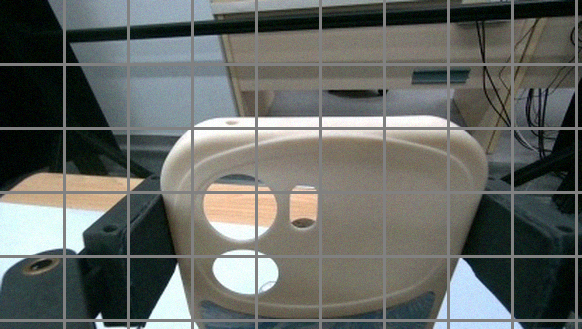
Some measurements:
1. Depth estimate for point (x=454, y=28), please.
3.7 feet
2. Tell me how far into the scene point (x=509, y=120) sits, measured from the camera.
4.2 feet
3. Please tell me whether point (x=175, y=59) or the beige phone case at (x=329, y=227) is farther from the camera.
Point (x=175, y=59)
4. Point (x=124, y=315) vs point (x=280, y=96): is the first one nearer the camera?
Yes
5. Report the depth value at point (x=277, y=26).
3.1 feet
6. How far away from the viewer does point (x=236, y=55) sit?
4.5 feet
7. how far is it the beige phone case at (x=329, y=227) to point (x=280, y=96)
6.8 feet
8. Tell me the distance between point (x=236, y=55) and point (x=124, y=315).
4.6 feet
